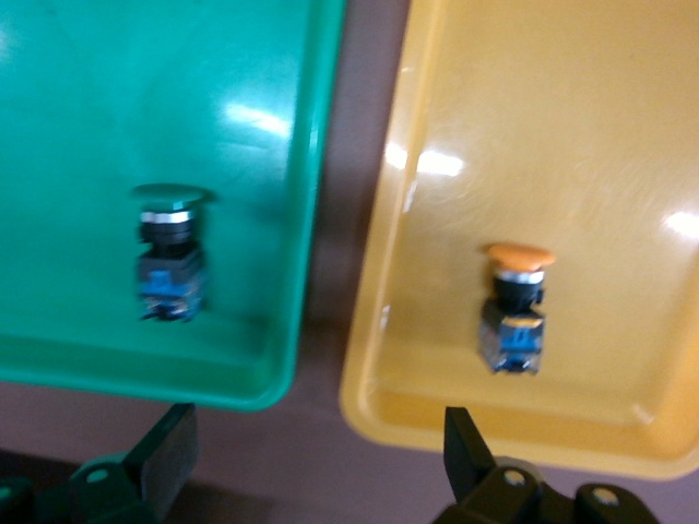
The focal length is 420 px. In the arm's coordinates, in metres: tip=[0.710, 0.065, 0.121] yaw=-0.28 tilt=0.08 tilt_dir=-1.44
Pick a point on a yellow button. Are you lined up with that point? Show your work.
Yellow button: at (516, 257)
Going straight down, the gripper lands at: (328, 316)
Gap right in the image ≈ 0.115 m
Gap up in the image ≈ 0.044 m
Image right, in the arm's axes = (cos(yaw), sin(yaw)) = (cos(-0.28), sin(-0.28)) = (0.961, -0.276)
Image up, in the arm's axes = (-sin(yaw), cos(yaw)) = (0.276, 0.961)
Move = gap right × image right + gap up × image up = 0.115 × (0.961, -0.276) + 0.044 × (0.276, 0.961) = (0.123, 0.011) m
New position = tip + move = (0.710, 0.065) + (0.123, 0.011) = (0.833, 0.076) m
Length of the move = √(0.123² + 0.011²) = 0.123 m
Lined up (within 0.02 m)? 0.123 ≥ 0.02, so no
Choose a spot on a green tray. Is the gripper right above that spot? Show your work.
Green tray: at (127, 93)
Going straight down, the gripper lands at: (328, 316)
Gap right in the image ≈ -0.119 m
Gap up in the image ≈ 0.145 m
Image right, in the arm's axes = (cos(yaw), sin(yaw)) = (cos(-0.28), sin(-0.28)) = (0.961, -0.276)
Image up, in the arm's axes = (-sin(yaw), cos(yaw)) = (0.276, 0.961)
Move = gap right × image right + gap up × image up = -0.119 × (0.961, -0.276) + 0.145 × (0.276, 0.961) = (-0.074, 0.172) m
New position = tip + move = (0.710, 0.065) + (-0.074, 0.172) = (0.636, 0.237) m
Length of the move = √((-0.074)² + 0.172²) = 0.187 m
Lined up (within 0.02 m)? 0.187 ≥ 0.02, so no
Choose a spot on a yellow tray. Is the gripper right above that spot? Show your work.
Yellow tray: at (544, 130)
Going straight down, the gripper lands at: (328, 316)
Gap right in the image ≈ 0.137 m
Gap up in the image ≈ 0.121 m
Image right, in the arm's axes = (cos(yaw), sin(yaw)) = (cos(-0.28), sin(-0.28)) = (0.961, -0.276)
Image up, in the arm's axes = (-sin(yaw), cos(yaw)) = (0.276, 0.961)
Move = gap right × image right + gap up × image up = 0.137 × (0.961, -0.276) + 0.121 × (0.276, 0.961) = (0.165, 0.078) m
New position = tip + move = (0.710, 0.065) + (0.165, 0.078) = (0.875, 0.143) m
Length of the move = √(0.165² + 0.078²) = 0.183 m
Lined up (within 0.02 m)? 0.183 ≥ 0.02, so no
